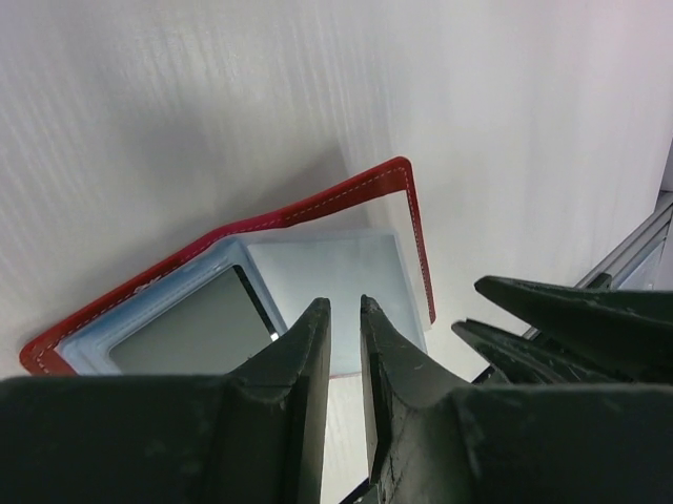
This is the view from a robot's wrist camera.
(1) Which is nearer in depth, the surface at column 58, row 118 or the surface at column 597, row 163?
(a) the surface at column 597, row 163
(b) the surface at column 58, row 118
Solution: b
(2) Which is nearer in depth, the surface at column 51, row 149 or the surface at column 287, row 466?
(a) the surface at column 287, row 466
(b) the surface at column 51, row 149
Solution: a
(3) Which is nearer in depth, the surface at column 311, row 310 or the surface at column 517, row 368?
(a) the surface at column 517, row 368
(b) the surface at column 311, row 310
Solution: b
